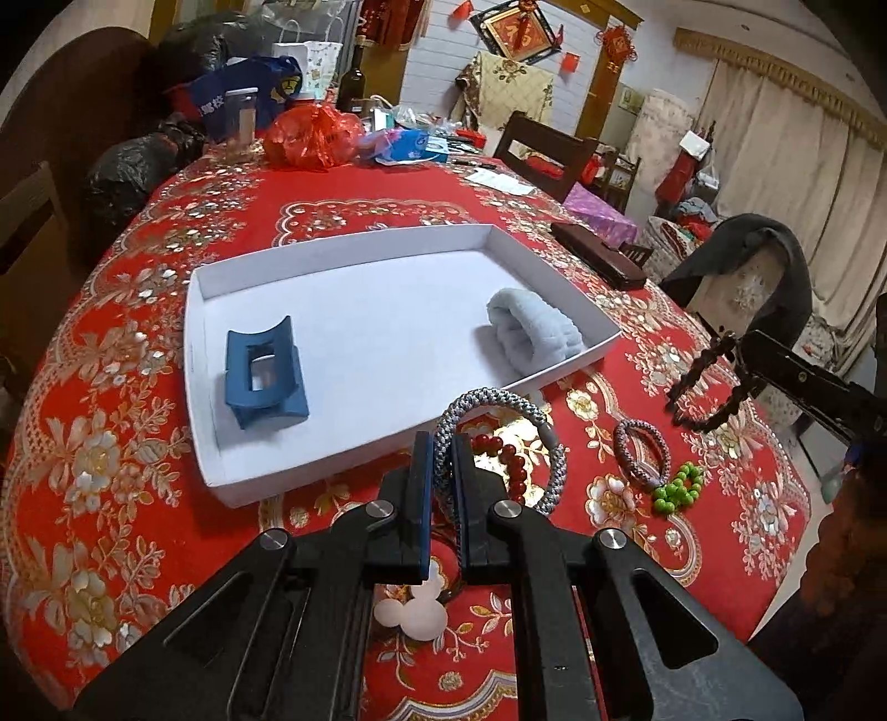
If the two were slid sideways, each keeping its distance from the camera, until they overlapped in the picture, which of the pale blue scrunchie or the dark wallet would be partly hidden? the dark wallet
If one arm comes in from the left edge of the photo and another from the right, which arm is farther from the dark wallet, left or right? left
